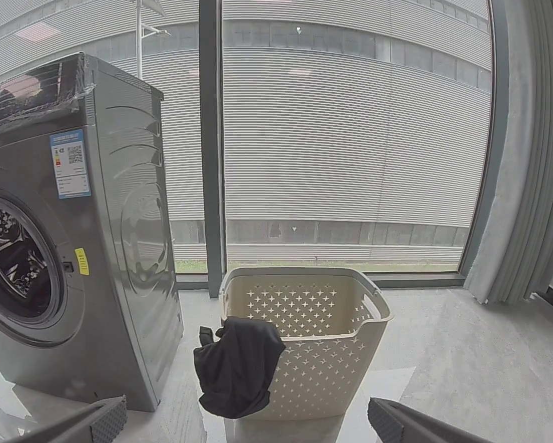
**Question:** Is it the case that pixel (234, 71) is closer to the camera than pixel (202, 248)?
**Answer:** Yes

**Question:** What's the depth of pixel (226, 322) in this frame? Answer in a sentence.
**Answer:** Along the camera's viewing axis, pixel (226, 322) is 44.6 cm out.

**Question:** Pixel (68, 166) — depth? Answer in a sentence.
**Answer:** From the viewpoint of this photo, pixel (68, 166) is 34.4 cm away.

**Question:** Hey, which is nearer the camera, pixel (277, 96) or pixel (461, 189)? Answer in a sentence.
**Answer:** Between pixel (277, 96) and pixel (461, 189), the one closer to the camera is pixel (277, 96).

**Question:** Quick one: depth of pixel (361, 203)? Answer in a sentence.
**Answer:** Pixel (361, 203) has a depth from the camera of 125.3 cm.

